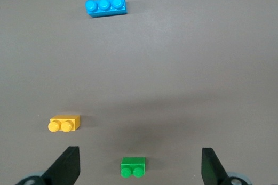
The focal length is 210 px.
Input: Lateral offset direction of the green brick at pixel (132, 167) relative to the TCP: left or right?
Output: left
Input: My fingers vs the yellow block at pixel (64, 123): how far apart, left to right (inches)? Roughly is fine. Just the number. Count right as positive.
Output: -8
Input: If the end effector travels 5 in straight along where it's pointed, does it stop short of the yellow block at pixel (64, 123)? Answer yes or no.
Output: yes
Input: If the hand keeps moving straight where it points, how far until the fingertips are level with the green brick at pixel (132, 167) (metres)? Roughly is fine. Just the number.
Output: 0.35
